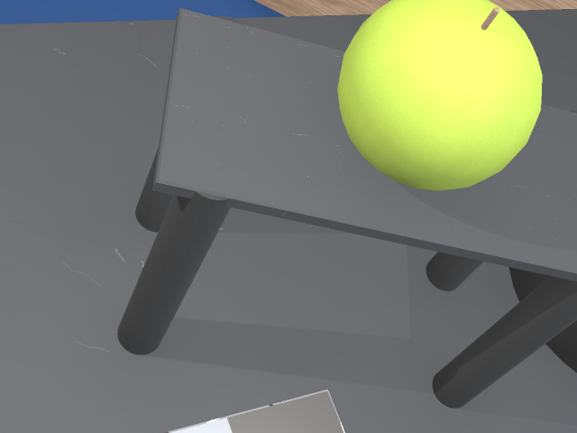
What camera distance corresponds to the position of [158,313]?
1.502 feet

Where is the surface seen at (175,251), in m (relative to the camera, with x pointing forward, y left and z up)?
(0.410, 0.049, -0.015)

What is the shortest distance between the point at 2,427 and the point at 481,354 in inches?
9.75

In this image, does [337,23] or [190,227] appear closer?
[190,227]

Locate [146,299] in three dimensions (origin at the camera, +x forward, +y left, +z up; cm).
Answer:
(45.1, 6.8, -4.0)

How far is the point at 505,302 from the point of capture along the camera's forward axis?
59.8cm

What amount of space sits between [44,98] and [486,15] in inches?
11.79

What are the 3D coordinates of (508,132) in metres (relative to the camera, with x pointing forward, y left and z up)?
(0.362, -0.085, 0.033)

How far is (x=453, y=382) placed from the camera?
20.77 inches

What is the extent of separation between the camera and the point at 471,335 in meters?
0.576

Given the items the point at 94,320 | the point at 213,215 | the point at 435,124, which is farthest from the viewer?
the point at 94,320

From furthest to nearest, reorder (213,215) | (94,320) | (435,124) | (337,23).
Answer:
(337,23) → (94,320) → (213,215) → (435,124)

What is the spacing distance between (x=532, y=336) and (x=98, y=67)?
1.020ft

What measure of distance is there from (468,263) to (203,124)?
9.04 inches

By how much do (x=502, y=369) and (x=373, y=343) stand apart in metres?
0.083

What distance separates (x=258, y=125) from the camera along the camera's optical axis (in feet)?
1.315

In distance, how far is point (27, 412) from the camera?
0.463m

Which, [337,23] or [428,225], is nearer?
[428,225]

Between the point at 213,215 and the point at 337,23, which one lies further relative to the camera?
the point at 337,23

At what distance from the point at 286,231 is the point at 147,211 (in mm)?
90

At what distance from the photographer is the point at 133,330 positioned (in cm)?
47.8

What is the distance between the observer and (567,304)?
0.440m

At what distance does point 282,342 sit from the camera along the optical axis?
53.0 centimetres
